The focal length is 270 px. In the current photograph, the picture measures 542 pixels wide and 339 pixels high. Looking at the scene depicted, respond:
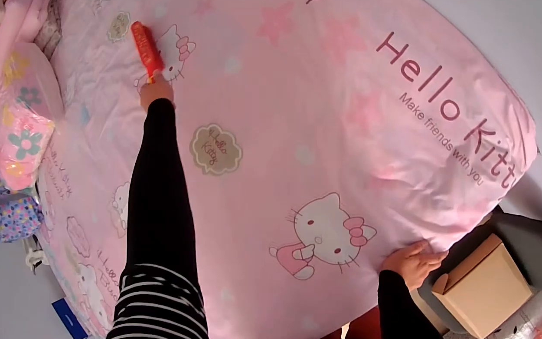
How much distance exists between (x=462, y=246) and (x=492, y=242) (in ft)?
0.377

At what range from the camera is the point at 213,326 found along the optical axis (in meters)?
0.674

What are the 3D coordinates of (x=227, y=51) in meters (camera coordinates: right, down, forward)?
(-0.108, -0.276, 0.581)

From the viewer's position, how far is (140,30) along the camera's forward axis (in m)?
0.583

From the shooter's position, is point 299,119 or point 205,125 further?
point 205,125

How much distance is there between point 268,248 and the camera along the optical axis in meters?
0.601

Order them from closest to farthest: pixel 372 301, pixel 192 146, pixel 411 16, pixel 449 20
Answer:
1. pixel 449 20
2. pixel 411 16
3. pixel 372 301
4. pixel 192 146

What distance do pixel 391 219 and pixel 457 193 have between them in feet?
0.495

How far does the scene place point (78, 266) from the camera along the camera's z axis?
918 millimetres

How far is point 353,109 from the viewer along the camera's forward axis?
51.3 centimetres

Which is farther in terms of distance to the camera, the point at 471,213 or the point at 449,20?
the point at 471,213

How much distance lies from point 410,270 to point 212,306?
1.711 feet

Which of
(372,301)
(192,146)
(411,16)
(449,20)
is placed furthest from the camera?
(192,146)

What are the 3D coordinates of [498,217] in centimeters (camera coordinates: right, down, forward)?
(69.6, 15.9, 59.5)

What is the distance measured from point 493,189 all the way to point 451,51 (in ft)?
0.986

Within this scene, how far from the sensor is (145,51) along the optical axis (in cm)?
57.3

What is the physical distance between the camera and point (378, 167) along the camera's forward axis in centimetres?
50.7

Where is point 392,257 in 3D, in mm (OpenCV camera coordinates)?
(250, 187, 498)

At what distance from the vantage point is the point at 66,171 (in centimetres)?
89.9

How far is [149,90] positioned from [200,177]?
0.238 meters

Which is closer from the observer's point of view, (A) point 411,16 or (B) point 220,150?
(A) point 411,16

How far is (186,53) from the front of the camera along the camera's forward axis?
2.009 ft

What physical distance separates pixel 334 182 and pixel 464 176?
10.88 inches
